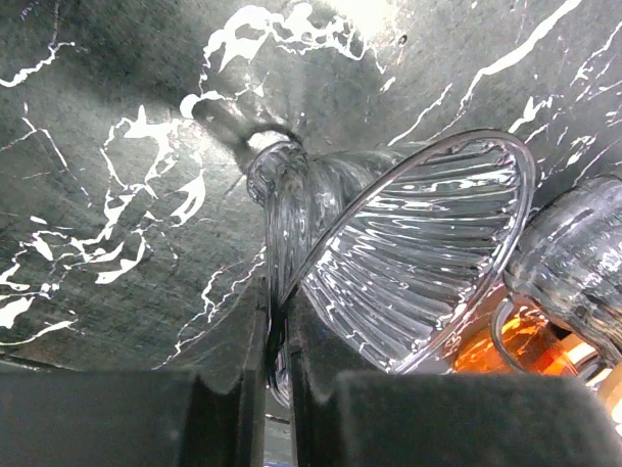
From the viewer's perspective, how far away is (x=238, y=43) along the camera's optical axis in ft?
0.529

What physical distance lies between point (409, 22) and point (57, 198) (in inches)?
6.31

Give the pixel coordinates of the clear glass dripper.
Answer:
(411, 262)

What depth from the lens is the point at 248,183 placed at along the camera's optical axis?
0.660 feet

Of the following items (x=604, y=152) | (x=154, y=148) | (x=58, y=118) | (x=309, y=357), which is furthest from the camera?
(x=604, y=152)

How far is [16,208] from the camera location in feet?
0.574

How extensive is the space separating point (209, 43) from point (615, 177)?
0.768 feet

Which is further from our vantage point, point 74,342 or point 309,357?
point 74,342

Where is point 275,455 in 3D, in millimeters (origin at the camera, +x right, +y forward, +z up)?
(-34, 407, -206)

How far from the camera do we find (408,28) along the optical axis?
17.9cm

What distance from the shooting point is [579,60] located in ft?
0.711

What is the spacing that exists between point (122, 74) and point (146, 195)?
0.054m

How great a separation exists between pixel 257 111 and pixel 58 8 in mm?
78

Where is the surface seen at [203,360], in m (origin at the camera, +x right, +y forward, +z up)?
(-0.020, 0.080, -0.023)

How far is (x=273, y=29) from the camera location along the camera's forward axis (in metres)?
0.162

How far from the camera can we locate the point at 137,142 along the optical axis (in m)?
0.173

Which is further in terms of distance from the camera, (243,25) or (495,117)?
(495,117)

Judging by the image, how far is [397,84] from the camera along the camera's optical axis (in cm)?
19.4
